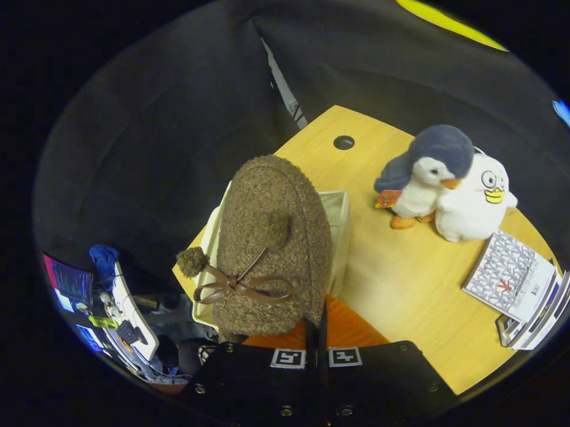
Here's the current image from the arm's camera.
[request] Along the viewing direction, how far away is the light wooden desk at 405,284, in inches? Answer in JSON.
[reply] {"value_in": 11.7}
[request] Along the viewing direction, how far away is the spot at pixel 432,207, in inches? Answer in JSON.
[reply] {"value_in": 10.2}
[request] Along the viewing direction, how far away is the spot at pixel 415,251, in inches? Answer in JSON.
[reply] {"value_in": 12.3}
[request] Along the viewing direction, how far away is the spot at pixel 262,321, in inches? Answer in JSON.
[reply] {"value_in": 3.7}
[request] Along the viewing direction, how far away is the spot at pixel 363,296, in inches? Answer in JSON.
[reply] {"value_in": 12.6}
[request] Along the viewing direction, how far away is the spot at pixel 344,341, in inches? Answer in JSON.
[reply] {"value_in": 2.8}
